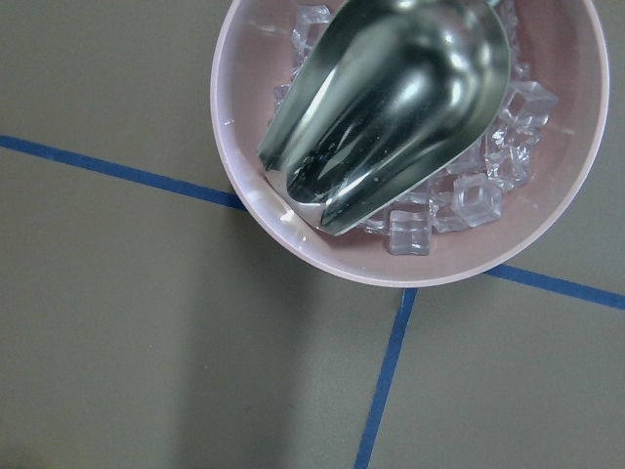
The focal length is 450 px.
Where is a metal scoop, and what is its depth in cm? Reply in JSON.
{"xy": [402, 83], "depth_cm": 24.1}
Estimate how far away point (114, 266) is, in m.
0.351
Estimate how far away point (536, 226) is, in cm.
23.3
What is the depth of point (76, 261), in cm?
35.3
